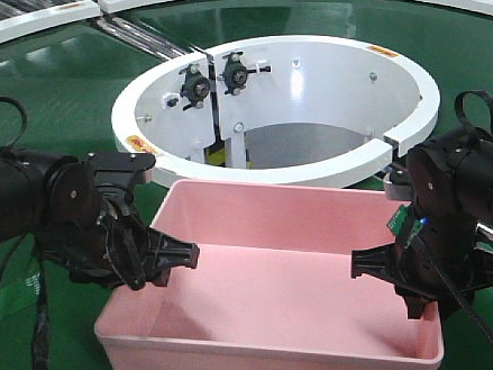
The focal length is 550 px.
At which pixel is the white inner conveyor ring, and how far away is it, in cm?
(259, 111), 140.2 cm
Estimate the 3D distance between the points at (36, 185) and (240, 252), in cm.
39.4
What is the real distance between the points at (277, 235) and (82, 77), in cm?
74.6
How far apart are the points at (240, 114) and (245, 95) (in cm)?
5.2
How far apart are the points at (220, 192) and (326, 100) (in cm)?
71.4
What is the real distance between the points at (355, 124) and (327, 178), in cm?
55.6
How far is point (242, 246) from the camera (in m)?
0.744
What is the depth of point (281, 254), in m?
0.740
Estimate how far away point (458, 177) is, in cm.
40.0
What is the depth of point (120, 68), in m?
1.323
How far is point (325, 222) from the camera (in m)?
0.718
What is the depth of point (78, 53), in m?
1.385
